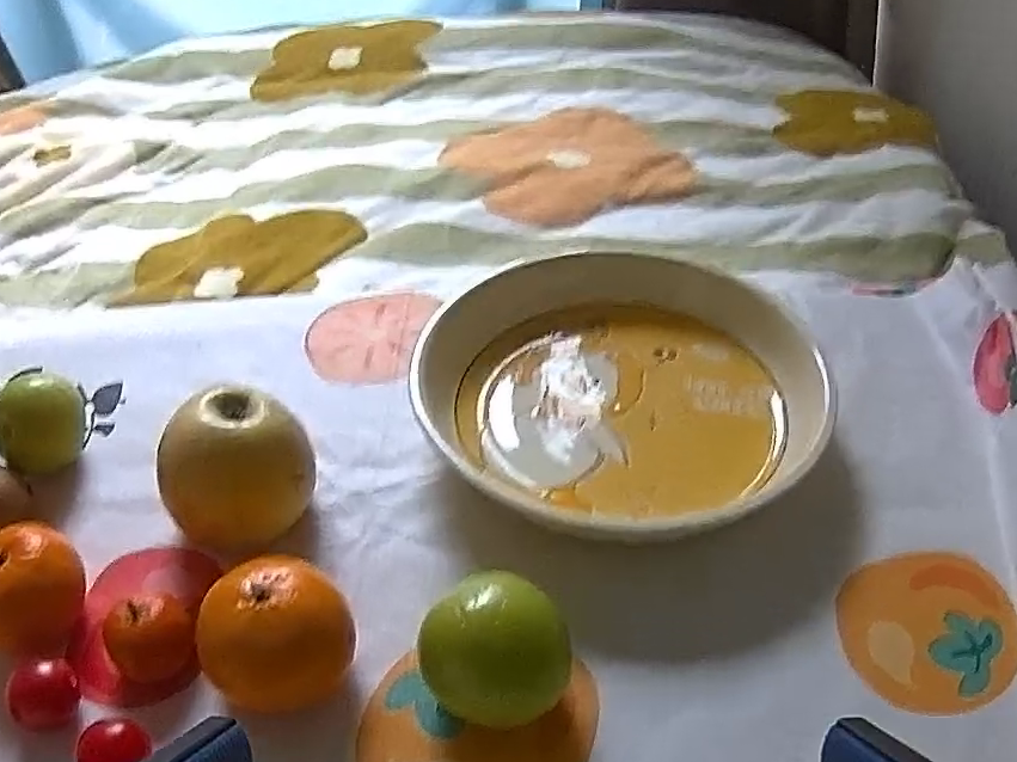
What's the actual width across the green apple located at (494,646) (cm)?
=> 5 centimetres
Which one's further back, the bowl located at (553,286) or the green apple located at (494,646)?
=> the bowl
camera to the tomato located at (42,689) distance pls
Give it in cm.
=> 31 centimetres
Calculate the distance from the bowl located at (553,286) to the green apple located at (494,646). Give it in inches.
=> 9 inches
